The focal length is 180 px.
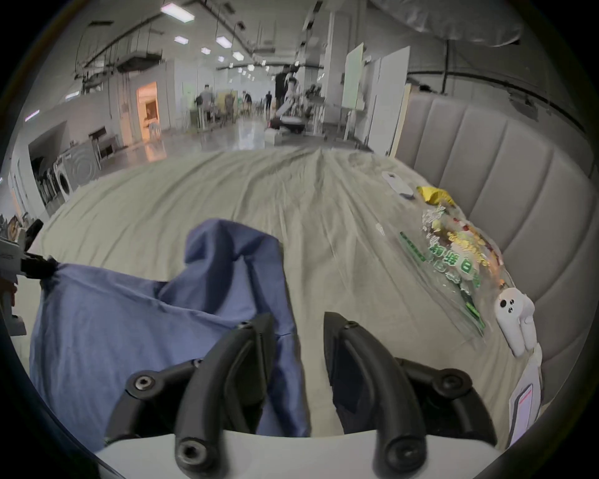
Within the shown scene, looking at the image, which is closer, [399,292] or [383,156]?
[399,292]

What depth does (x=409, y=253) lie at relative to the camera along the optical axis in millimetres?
243

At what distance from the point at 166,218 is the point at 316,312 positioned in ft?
0.98

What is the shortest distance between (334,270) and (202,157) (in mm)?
554

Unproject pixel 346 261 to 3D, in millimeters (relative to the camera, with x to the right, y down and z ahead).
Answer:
(61, 28, 227)

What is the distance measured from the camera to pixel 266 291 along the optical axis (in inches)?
7.38

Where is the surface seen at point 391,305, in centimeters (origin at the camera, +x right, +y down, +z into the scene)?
(10.9, 7.8, 18.3)

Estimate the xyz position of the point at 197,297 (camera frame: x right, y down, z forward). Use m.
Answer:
(-0.114, 0.064, 0.169)

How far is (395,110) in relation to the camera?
1577mm

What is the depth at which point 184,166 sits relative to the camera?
0.43m

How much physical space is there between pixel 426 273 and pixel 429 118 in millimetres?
582

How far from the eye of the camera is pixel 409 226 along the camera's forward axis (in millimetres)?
288

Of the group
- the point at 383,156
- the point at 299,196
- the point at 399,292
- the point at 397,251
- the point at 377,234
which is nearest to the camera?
the point at 399,292

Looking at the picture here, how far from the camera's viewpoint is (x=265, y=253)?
0.22m

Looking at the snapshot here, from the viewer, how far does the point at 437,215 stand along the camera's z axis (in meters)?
0.24

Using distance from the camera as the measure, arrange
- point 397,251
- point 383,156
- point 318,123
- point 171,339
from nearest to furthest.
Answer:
point 171,339 → point 397,251 → point 383,156 → point 318,123

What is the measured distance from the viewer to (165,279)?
0.18 meters

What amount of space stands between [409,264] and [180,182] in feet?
1.67

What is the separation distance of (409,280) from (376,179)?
0.31m

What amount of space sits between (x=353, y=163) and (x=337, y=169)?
0.299 ft

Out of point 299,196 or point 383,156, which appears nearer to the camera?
point 299,196

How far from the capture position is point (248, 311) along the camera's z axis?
0.17 metres

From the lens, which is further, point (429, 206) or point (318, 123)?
point (318, 123)
